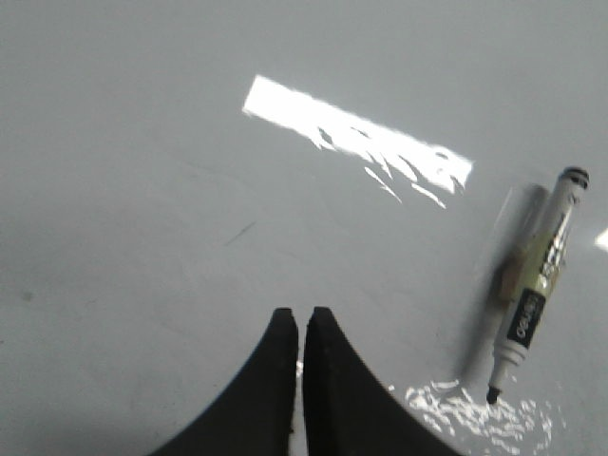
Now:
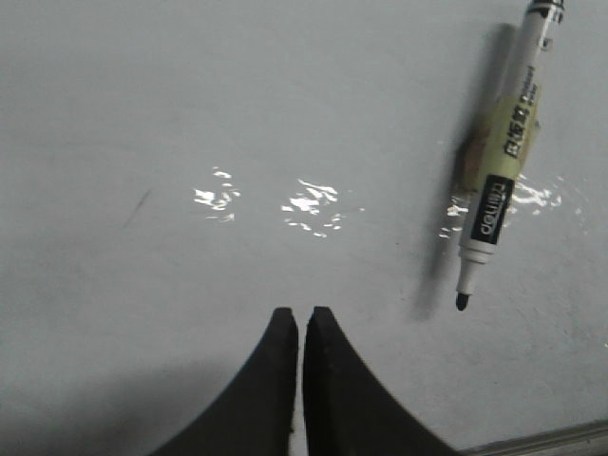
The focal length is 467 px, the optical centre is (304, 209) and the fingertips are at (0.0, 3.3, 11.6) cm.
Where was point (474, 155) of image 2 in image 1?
[512, 273]
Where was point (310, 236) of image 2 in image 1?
[366, 301]
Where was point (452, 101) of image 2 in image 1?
[496, 229]
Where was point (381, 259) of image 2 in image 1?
[421, 345]
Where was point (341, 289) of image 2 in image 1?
[383, 360]
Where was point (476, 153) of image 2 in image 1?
[514, 271]
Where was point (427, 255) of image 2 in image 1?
[460, 353]
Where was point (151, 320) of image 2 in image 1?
[221, 332]
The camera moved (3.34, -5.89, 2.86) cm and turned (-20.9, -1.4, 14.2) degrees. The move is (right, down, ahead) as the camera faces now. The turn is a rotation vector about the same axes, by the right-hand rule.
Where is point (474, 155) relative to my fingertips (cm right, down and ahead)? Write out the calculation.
In image 1: (512, 273)
Lens distortion: small
Corrected for the turn = (512, 273) rotated by (20.9, 1.4, -14.2) degrees = (522, 44)
Shift in y = 44 - 155 = -111 px
Pixels from centre = 44 - 209 = -165 px
Depth = (focal length · move down - pixels from centre · move ahead) / shift = (467 · (-5.89) - (-165) · 2.86) / (-111) = (-2750.63 - (-471.9)) / (-111) = -2278.73 / (-111) = 20.5 cm
Right of the camera = (x - centre x) · depth / focal length = (474 - 304) · 20.5 / 467 = 7.5 cm
Down from the camera = (y - centre y) · depth / focal length = (155 - 209) · 20.5 / 467 = -2.4 cm
Offset = (right, down, depth) - fingertips = (7.5, -2.4, 20.5) - (0.0, 3.3, 11.6) = (7.5, -5.7, 8.9) cm
If I closed now, would that point be between the fingertips? no
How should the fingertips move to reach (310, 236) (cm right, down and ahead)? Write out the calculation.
In image 1: (366, 301)
Lens distortion: small
Corrected for the turn = (366, 301) rotated by (20.9, 1.4, -14.2) degrees = (377, 111)
Shift in y = 111 - 236 = -125 px
Pixels from centre = 111 - 209 = -98 px
Depth = (focal length · move down - pixels from centre · move ahead) / shift = (467 · (-5.89) - (-98) · 2.86) / (-125) = (-2750.63 - (-280.28)) / (-125) = -2470.35 / (-125) = 19.8 cm
Right of the camera = (x - centre x) · depth / focal length = (310 - 304) · 19.8 / 467 = 0.3 cm
Down from the camera = (y - centre y) · depth / focal length = (236 - 209) · 19.8 / 467 = 1.1 cm
Offset = (right, down, depth) - fingertips = (0.3, 1.1, 19.8) - (0.0, 3.3, 11.6) = (0.3, -2.2, 8.2) cm
If I closed now, would that point be between the fingertips? no
